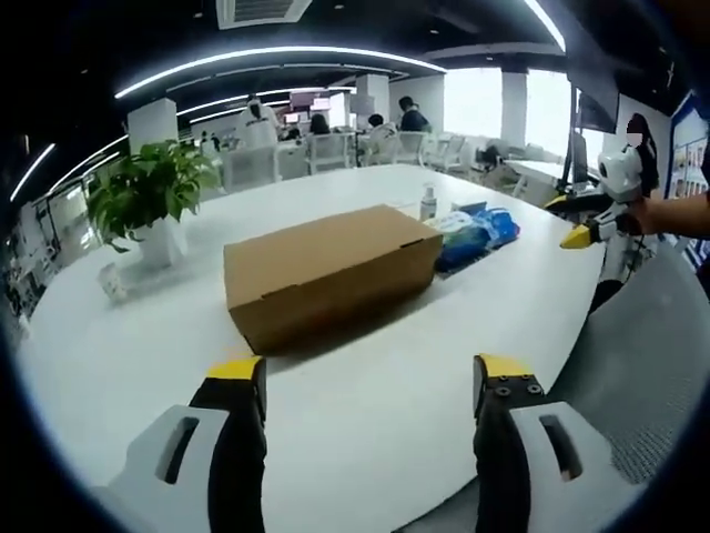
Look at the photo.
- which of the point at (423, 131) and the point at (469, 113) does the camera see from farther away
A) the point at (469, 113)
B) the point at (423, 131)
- A
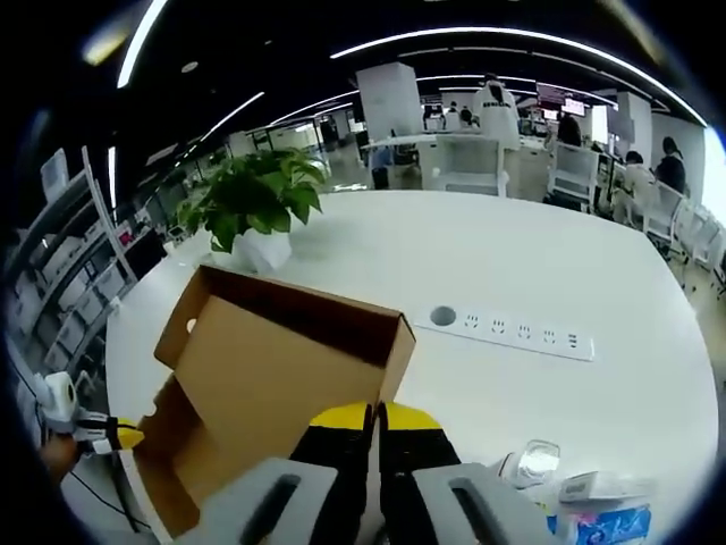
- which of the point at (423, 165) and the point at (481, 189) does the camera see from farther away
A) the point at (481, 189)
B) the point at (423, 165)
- B
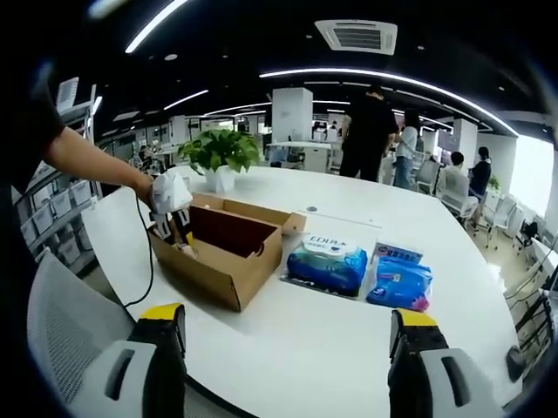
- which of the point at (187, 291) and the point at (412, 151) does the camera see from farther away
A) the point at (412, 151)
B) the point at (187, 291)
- A
